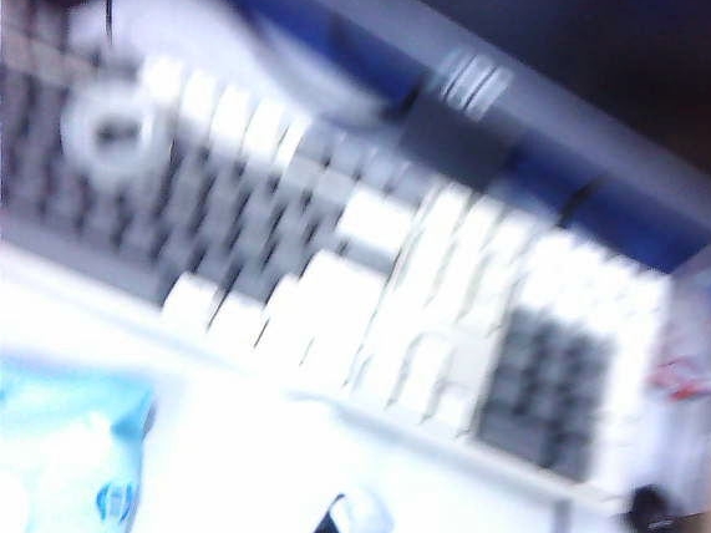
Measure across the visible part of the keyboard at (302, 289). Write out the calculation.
True span ~ 14.2 cm
Opposite edges: (264, 375), (369, 142)
Span in the image = sqrt((369 - 264)**2 + (375 - 142)**2) = 256 px
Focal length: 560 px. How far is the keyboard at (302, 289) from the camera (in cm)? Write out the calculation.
Distance = focal length * true span / span in the image = 560 * 14.2 / 256 = 31.1 cm
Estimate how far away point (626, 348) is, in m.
0.306
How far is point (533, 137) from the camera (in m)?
0.200
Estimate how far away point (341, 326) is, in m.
0.284
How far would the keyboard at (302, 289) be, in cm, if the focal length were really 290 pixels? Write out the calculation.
Distance = focal length * true span / span in the image = 290 * 14.2 / 256 = 16.1 cm
